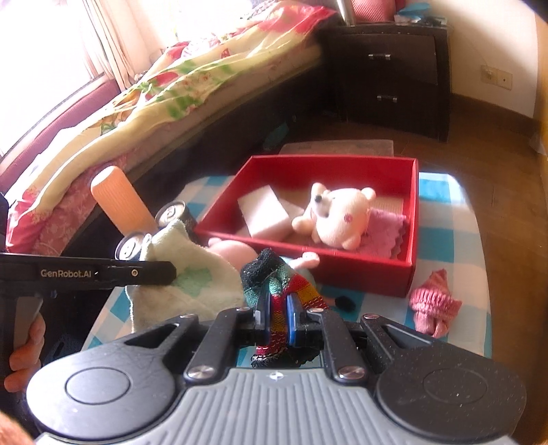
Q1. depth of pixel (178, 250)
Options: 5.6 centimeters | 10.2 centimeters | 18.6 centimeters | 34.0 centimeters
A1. 18.6 centimeters

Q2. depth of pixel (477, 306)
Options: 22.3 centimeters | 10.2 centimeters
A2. 22.3 centimeters

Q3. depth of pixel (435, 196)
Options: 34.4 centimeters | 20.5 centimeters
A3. 34.4 centimeters

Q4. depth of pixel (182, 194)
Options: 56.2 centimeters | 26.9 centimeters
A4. 56.2 centimeters

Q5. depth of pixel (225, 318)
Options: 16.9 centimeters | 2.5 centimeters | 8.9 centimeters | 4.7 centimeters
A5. 8.9 centimeters

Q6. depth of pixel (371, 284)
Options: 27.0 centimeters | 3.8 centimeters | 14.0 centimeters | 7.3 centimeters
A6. 27.0 centimeters

